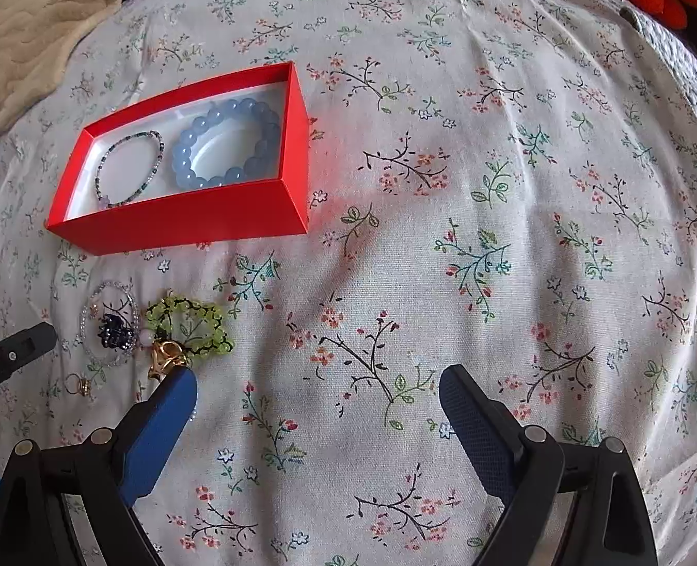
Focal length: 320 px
Tell me how far into the scene the point at <510, 447> sits, measured from the camera. Answer in a sentence.
Answer: The picture puts the point at <510, 447> at a depth of 64 mm.
What's the range from the camera to the point at <411, 522>? Answer in a sentence.
Answer: The point at <411, 522> lies at roughly 129 mm from the camera.
Depth estimate for the point at <103, 112>, please. Answer in a sentence.
Answer: In camera coordinates, the point at <103, 112> has a depth of 232 mm.
How far would I have to move to get from the point at <479, 114> to the point at <531, 330> in a straight line? Answer in a sentence.
Answer: The straight-line distance between the point at <479, 114> and the point at <531, 330> is 148 mm.
